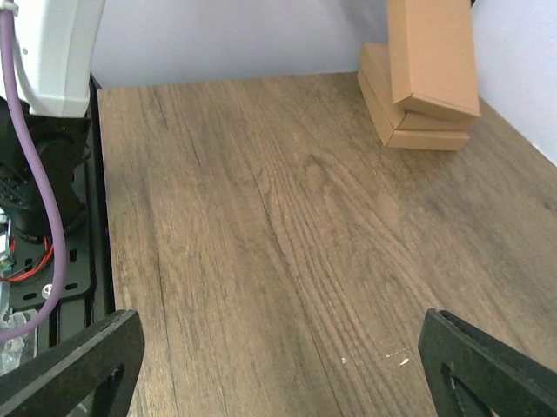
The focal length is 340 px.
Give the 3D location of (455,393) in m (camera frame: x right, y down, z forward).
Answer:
(0.042, 0.044, 0.079)

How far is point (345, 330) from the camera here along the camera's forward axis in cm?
35.2

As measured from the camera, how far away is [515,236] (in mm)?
465

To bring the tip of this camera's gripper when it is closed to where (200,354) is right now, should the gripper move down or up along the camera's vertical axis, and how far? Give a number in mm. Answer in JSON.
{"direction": "down", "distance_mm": 104}

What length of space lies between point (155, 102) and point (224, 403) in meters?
0.433

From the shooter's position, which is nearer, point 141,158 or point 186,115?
point 141,158

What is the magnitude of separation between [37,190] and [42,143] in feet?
0.158

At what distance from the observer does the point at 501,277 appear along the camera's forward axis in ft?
1.377

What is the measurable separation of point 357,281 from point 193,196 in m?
0.224

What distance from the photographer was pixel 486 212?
0.485 meters

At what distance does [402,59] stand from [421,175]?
0.555ft

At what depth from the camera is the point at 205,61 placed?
62.3cm

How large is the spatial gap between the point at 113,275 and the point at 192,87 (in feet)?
1.134

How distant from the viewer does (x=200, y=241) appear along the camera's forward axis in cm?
39.0

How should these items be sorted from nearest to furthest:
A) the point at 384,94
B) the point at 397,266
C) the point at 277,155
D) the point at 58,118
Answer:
the point at 58,118 < the point at 397,266 < the point at 277,155 < the point at 384,94

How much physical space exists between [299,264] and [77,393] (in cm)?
33.3

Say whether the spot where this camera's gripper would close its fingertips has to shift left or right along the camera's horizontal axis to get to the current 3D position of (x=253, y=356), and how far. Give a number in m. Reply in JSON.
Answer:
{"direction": "left", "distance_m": 0.024}

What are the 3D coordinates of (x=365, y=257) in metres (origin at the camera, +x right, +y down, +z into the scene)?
(0.108, 0.059, 0.410)

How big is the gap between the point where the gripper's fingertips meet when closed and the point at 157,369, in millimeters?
262

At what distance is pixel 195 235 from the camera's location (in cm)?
39.4

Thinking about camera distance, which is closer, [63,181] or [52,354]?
[52,354]

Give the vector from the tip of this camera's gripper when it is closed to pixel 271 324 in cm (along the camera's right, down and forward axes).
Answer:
(-0.7, 8.4, 25.0)

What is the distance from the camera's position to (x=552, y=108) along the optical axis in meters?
0.590

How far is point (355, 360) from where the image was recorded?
1.097 ft

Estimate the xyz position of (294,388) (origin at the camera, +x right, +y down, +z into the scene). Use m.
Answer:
(0.016, 0.167, 0.312)

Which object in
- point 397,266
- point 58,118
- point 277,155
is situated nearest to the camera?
point 58,118

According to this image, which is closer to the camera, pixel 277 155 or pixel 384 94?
pixel 277 155
